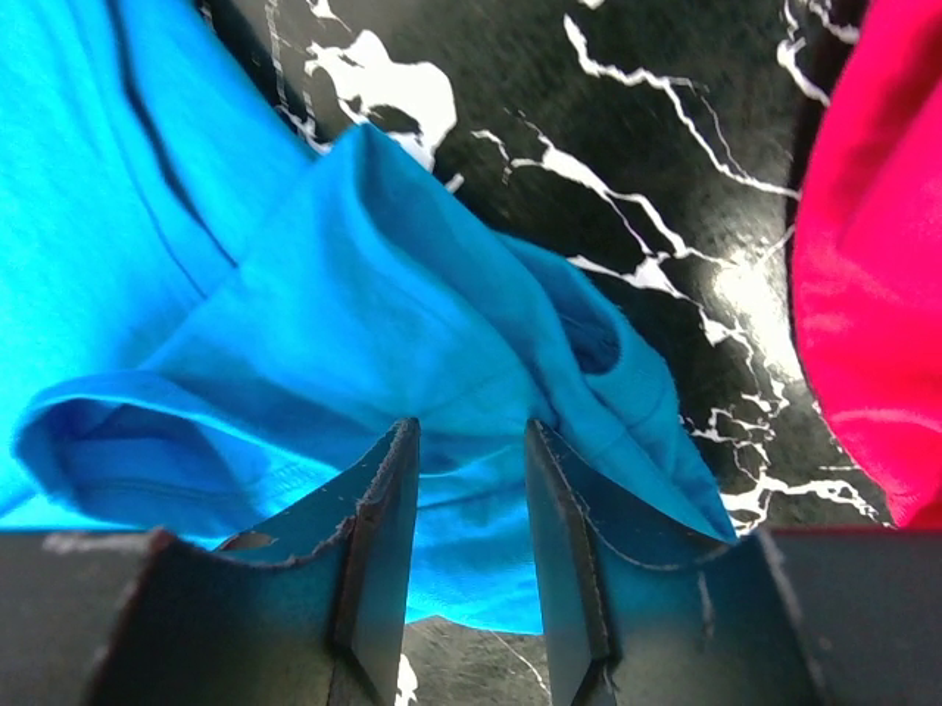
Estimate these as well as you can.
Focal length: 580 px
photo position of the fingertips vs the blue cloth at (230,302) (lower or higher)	lower
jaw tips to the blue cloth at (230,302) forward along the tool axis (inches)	1.3
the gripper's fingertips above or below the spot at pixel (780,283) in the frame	below
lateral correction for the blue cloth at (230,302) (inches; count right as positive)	-2.6
